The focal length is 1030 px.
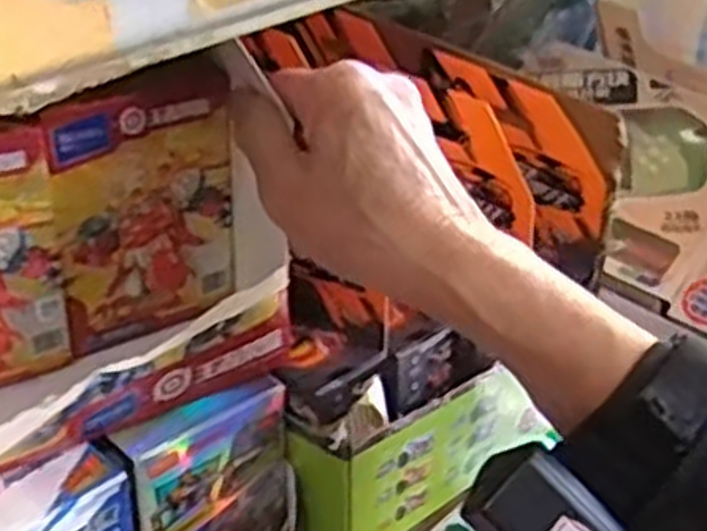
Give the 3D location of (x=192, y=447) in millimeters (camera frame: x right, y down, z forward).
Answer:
(-62, 72, 408)

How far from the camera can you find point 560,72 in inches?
26.37

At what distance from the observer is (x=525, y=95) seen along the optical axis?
498mm

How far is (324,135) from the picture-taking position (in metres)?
0.350

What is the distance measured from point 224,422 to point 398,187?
0.438 ft

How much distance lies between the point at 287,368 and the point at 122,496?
0.088m

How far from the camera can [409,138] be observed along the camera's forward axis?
0.354m

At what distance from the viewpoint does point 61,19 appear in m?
0.318

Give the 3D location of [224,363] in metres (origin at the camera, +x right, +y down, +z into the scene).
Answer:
(-0.050, 0.039, 0.408)

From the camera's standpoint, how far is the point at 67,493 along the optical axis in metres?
0.374

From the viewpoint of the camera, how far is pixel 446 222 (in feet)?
1.119

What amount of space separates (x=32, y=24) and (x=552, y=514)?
215 millimetres

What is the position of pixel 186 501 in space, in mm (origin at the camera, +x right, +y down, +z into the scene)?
(-66, 95, 415)

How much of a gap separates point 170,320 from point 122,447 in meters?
0.072

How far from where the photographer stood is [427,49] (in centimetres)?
53.8

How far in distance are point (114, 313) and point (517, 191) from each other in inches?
7.34

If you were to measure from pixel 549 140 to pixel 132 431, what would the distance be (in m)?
0.240

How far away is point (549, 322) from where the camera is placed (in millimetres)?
329
